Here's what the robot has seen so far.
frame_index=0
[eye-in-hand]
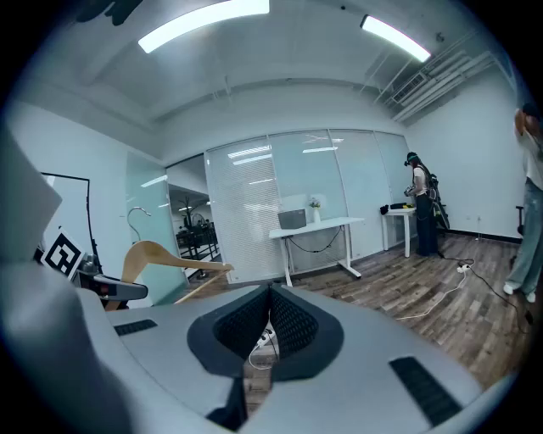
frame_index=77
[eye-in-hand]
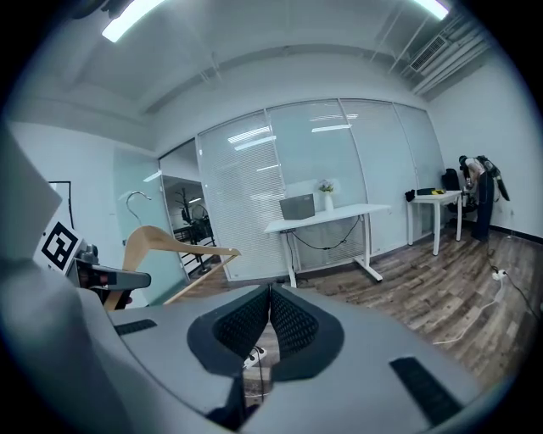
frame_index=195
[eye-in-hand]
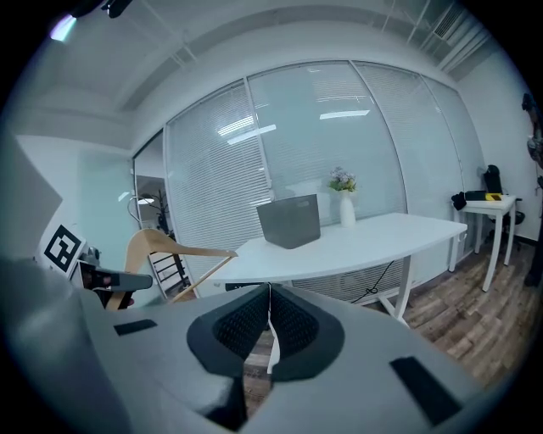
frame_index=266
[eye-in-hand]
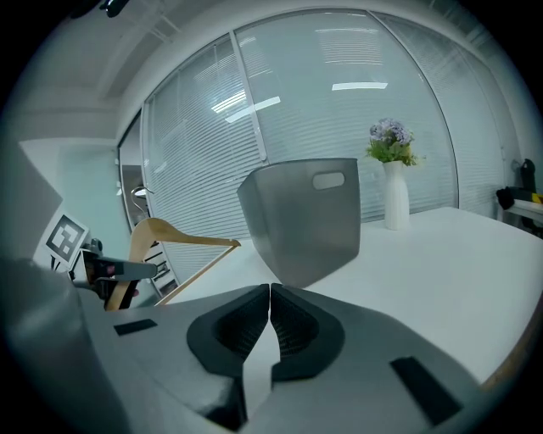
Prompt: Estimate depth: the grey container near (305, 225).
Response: around 0.21 metres

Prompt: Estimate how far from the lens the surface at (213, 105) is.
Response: around 0.58 metres

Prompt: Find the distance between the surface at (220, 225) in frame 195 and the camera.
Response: around 1.08 metres

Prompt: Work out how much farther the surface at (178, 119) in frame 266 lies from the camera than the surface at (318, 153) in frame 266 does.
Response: around 0.15 metres

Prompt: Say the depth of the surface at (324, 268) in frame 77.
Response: around 1.64 metres

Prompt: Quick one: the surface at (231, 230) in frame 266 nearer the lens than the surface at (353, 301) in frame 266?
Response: no

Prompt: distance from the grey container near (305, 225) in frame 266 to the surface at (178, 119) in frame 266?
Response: around 1.11 metres

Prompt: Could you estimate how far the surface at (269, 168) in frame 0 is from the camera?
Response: around 1.96 metres

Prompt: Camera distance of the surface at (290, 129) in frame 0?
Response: around 1.92 metres

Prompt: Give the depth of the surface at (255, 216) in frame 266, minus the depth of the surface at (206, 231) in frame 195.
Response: -0.84 metres

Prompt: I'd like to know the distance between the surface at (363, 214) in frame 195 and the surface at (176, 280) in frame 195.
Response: around 2.99 metres

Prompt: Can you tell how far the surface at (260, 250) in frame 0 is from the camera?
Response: around 1.98 metres

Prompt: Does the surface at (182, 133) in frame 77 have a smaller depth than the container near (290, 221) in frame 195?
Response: no

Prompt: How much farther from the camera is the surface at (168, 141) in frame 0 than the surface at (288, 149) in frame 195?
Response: 1.00 metres

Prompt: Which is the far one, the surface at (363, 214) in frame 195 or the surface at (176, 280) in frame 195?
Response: the surface at (176, 280) in frame 195

